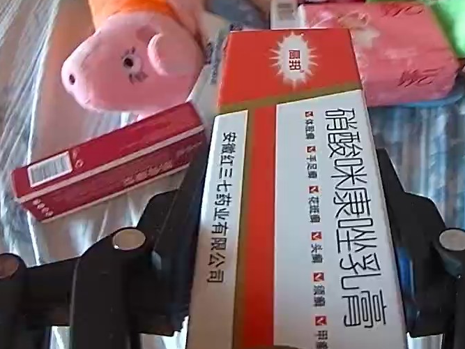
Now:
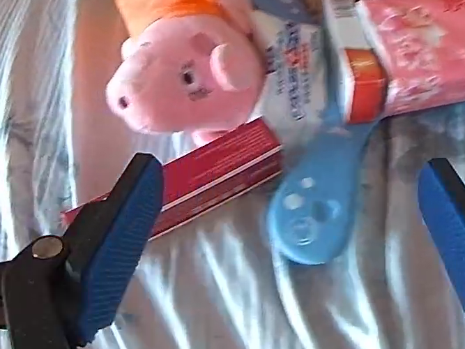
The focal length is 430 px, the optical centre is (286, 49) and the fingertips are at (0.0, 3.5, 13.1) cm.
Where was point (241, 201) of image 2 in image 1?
[170, 178]
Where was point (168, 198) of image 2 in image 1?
[96, 163]
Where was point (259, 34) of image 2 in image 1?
[204, 32]
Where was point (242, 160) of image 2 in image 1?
[165, 136]
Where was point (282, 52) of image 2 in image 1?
[221, 48]
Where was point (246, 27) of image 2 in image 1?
[193, 25]
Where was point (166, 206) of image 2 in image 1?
[94, 170]
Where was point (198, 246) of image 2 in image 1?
[126, 214]
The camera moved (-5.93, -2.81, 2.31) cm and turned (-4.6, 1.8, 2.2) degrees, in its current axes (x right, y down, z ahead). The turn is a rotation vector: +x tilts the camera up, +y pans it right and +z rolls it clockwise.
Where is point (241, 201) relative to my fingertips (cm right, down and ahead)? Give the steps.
In image 1: (170, 178)
Lens distortion: significant, but it mostly cancels in the depth
Corrected for the turn = (170, 178) rotated by (4.6, -1.8, -2.2) degrees = (162, 147)
Parallax in x = 162 - 241 = -79 px
Pixels from centre = 162 - 286 = -124 px
Depth = (focal length × move right - pixels from centre × move ahead) / parallax = (430 × (-5.93) - (-124) × 2.31) / (-79) = (-2549.9 - (-286.44)) / (-79) = -2263.46 / (-79) = 28.7 cm
Right of the camera ≈ -3.1 cm
Down from the camera ≈ 10.6 cm
From the fingertips = (right, down, depth) - fingertips = (-3.1, 10.6, 28.7) - (0.0, 3.5, 13.1) = (-3.1, 7.1, 15.6) cm
Between the fingers? no
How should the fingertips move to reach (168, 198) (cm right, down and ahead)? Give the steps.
In image 1: (96, 163)
Lens distortion: too large to triangulate
Estimated depth ≈ 23.4 cm
Right of the camera ≈ -6.9 cm
Down from the camera ≈ 8.7 cm
From the fingertips = (right, down, depth) - fingertips = (-6.9, 8.7, 23.4) - (0.0, 3.5, 13.1) = (-6.9, 5.2, 10.3) cm
Between the fingers? no
